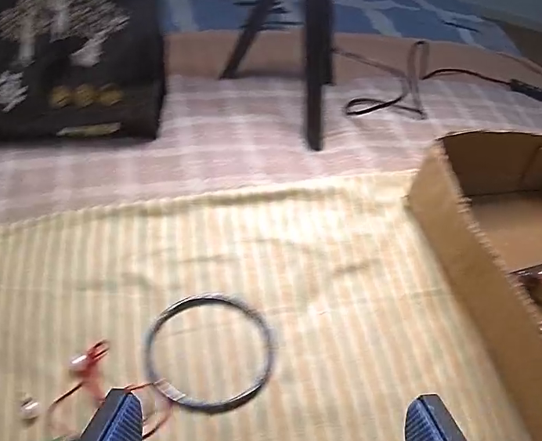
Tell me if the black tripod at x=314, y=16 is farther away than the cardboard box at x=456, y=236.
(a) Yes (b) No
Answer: a
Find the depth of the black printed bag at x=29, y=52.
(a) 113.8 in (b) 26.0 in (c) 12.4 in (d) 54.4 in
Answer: c
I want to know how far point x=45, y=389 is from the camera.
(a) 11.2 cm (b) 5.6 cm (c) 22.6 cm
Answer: c
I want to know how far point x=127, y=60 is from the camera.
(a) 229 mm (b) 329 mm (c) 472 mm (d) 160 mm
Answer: b
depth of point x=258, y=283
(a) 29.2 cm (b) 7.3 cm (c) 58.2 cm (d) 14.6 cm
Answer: a
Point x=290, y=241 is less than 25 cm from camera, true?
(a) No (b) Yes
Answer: a
